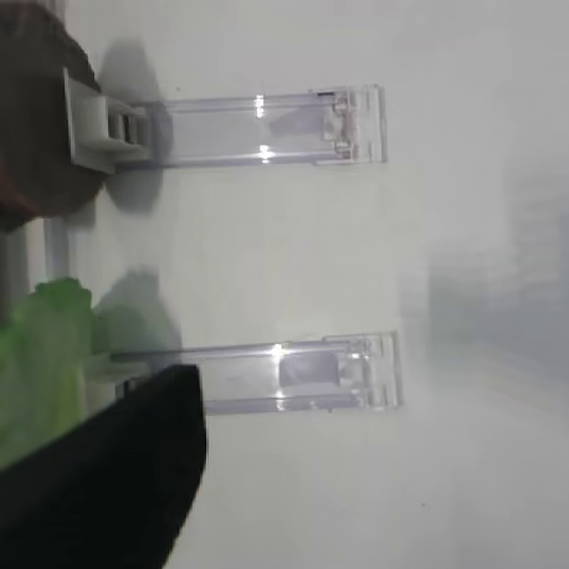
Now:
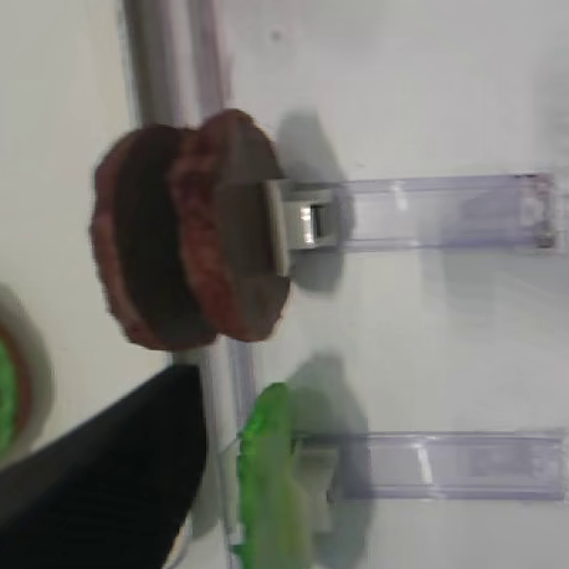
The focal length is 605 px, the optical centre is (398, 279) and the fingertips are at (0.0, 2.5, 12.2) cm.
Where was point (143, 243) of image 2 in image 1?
out of view
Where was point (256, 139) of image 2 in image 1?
[61, 40]
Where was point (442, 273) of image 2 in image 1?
[254, 191]
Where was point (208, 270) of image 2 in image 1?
out of view
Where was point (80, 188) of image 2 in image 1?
out of view
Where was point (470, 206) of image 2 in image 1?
[278, 124]
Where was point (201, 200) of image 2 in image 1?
out of view
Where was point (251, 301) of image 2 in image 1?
[29, 169]
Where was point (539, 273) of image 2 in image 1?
[340, 185]
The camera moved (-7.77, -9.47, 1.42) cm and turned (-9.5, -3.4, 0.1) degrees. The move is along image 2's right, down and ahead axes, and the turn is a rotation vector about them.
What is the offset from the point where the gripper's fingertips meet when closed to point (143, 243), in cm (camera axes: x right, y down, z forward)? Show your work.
Same point in image 1: out of view, so can't triangulate
Depth by eye: about 21.6 cm
Right of the camera = (x - centre x) * depth / focal length = (143 - 398) * 21.6 / 605 = -9.1 cm
Down from the camera = (y - centre y) * depth / focal length = (243 - 279) * 21.6 / 605 = -1.3 cm
From the fingertips = (right, down, depth) - fingertips = (-9.1, -1.3, 21.6) - (0.0, 2.5, 12.2) = (-9.1, -3.8, 9.4) cm
Between the fingers? no
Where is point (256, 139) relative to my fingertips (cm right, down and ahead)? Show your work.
Same point in image 1: (61, 40)
Lens distortion: small
Without the rotation = (61, 40) rotated by (9.5, 3.4, -0.1) degrees = (81, -74)
Disparity in y = -74 - 139 = -213 px
Pixels from centre = -74 - 279 = -353 px
Depth = (focal length * move down - pixels from centre * move ahead) / disparity = (605 * (-9.47) - (-353) * 1.42) / (-213) = (-5729.35 - (-501.26)) / (-213) = -5228.09 / (-213) = 24.5 cm
Right of the camera = (x - centre x) * depth / focal length = (256 - 398) * 24.5 / 605 = -5.8 cm
Down from the camera = (y - centre y) * depth / focal length = (139 - 279) * 24.5 / 605 = -5.7 cm
From the fingertips = (right, down, depth) - fingertips = (-5.8, -5.7, 24.5) - (0.0, 2.5, 12.2) = (-5.8, -8.2, 12.3) cm
Between the fingers? no
